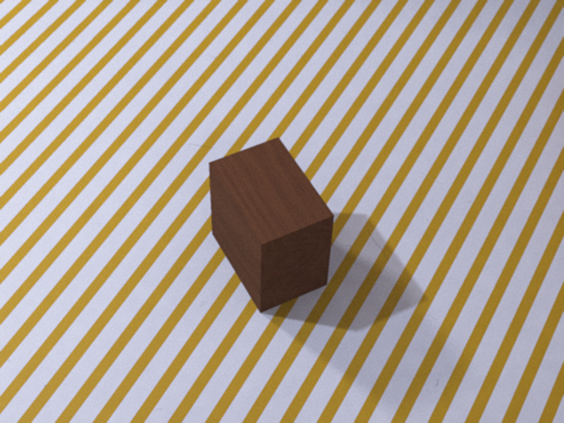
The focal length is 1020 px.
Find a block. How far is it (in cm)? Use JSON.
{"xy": [270, 223], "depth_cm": 35.7}
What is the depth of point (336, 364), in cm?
37.1
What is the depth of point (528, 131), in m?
0.447
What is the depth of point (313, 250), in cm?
37.0
